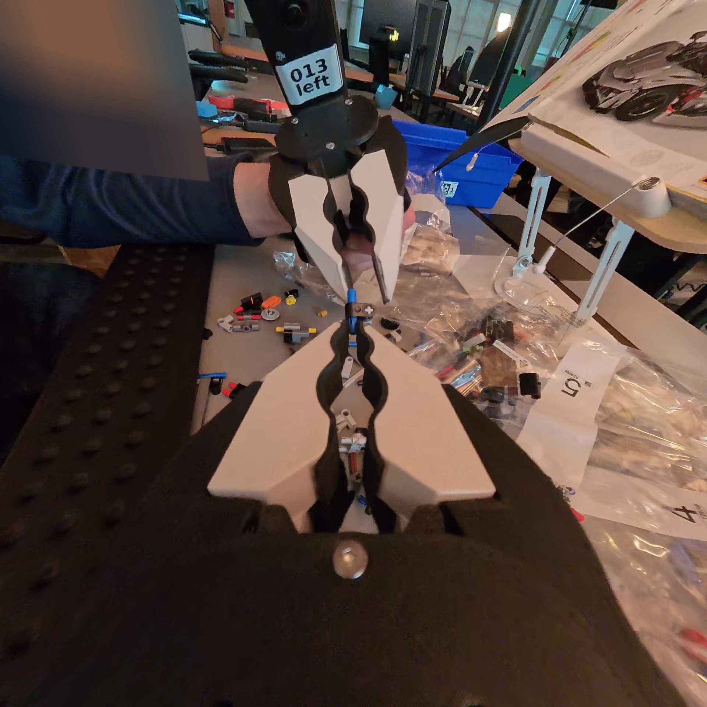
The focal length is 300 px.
what is the distance from camera to the black perforated mat at (115, 344) minus the distance to the small black connector at (360, 309)
1. 8.2 centimetres 2. 4.1 centimetres
Answer: 1
What is the distance between the camera and the grey table at (245, 275)?
1. 67.5 centimetres 2. 19.5 centimetres 3. 125.7 centimetres 4. 36.2 centimetres
Answer: 4
Work out how far the spot at (143, 256) is from the camera's viewpoint.
1. 54.5 centimetres 2. 32.2 centimetres
Answer: 2
